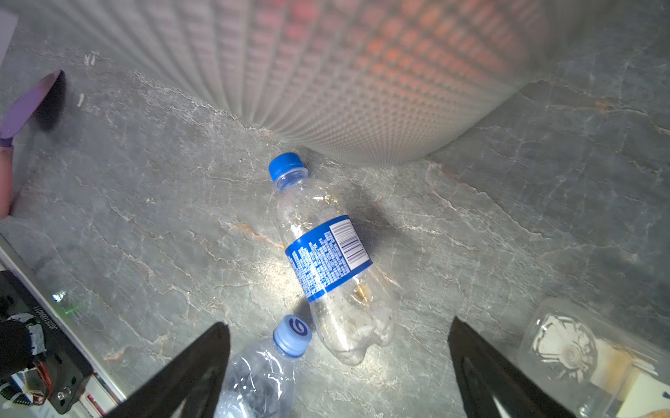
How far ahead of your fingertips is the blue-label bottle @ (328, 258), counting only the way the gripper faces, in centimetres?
7 cm more.

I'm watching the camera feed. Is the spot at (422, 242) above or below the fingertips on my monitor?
The spot at (422, 242) appears above the fingertips in the shot.

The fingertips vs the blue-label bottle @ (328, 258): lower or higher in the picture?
The fingertips are lower in the picture.

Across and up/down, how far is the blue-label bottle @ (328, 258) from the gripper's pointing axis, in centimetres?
Move the gripper 1 cm left and 2 cm down.

